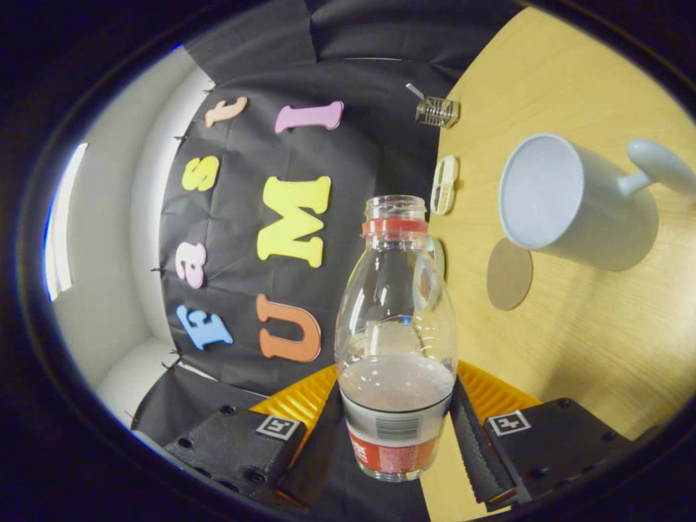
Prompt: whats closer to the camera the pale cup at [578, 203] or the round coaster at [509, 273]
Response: pale cup

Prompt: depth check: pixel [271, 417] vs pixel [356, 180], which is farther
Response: pixel [356, 180]

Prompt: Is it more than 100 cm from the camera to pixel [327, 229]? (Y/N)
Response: N.

